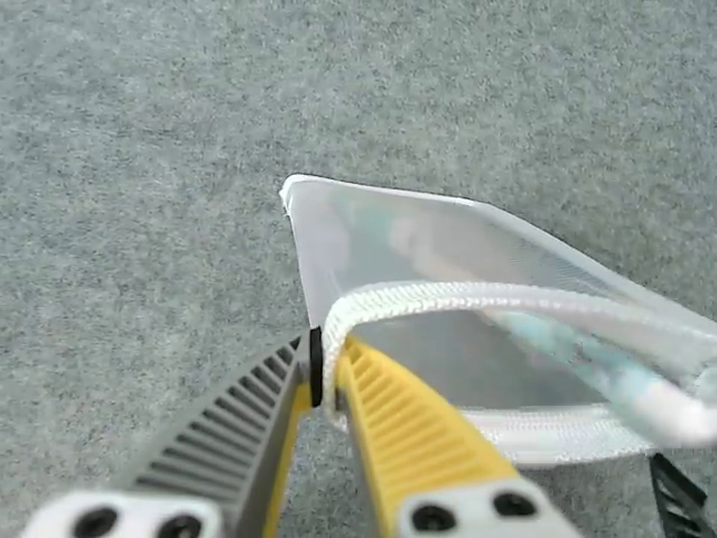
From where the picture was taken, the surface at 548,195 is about 13.2 inches away.
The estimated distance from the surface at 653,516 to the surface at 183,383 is 11.5 inches.
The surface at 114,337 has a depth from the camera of 11.2 inches.
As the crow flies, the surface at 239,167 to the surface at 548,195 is 7.9 inches.
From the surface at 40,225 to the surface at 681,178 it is 16.1 inches.
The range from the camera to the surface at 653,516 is 12.1 inches.
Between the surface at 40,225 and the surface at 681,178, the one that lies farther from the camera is the surface at 681,178.
